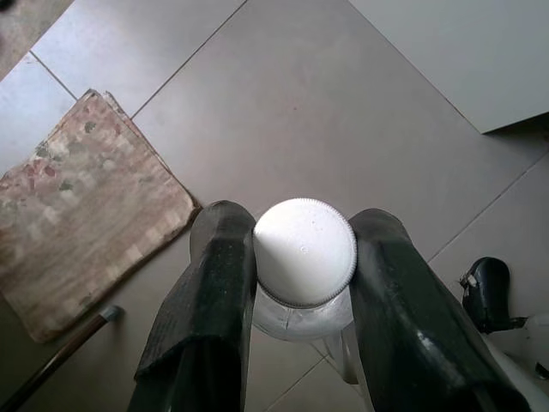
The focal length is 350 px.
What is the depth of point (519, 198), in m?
0.630
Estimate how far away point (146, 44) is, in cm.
67.0
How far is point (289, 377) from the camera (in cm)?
66.3
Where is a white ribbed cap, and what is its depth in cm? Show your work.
Location: (304, 239)
Edges: (304, 198), (304, 306)
Apparent size = 306 - 198 = 108 px
Real size ≈ 2.7 cm
Distance = focal length * real size / apparent size = 350 * 2.7 / 108 = 8.8 cm
